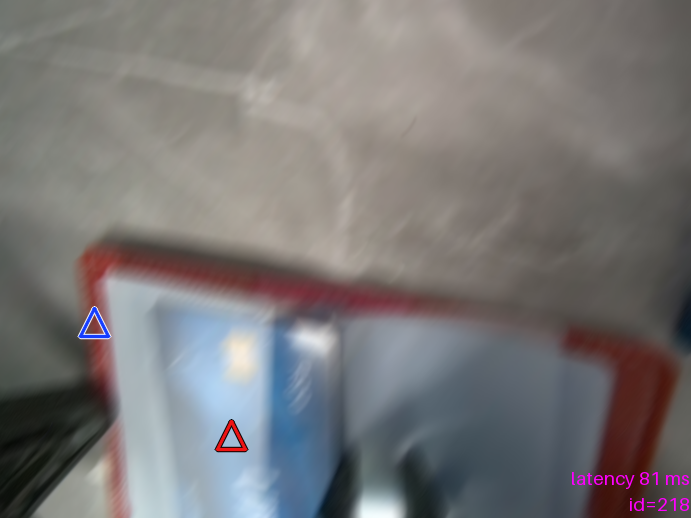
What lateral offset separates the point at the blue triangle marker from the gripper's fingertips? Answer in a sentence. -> The left-right offset of the point at the blue triangle marker with respect to the end effector is 3.4 inches to the left.
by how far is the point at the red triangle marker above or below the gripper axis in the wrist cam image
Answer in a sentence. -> The up/down move of the end effector in its own frame that lines it up with the point at the red triangle marker is 0.2 inches up.
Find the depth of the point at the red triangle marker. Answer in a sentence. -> The camera depth at the point at the red triangle marker is 3.9 inches.
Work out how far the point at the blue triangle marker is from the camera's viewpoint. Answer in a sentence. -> Seen from the camera, the point at the blue triangle marker lies at a depth of 4.3 inches.
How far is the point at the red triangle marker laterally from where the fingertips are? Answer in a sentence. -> To be in line with the point at the red triangle marker, the fingertips should slide 1.5 inches to the left.
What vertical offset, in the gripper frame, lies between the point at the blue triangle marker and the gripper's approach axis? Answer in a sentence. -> In the eye-in-hand camera, the up/down gap between the gripper's aim and the point at the blue triangle marker is 1.0 inches up.
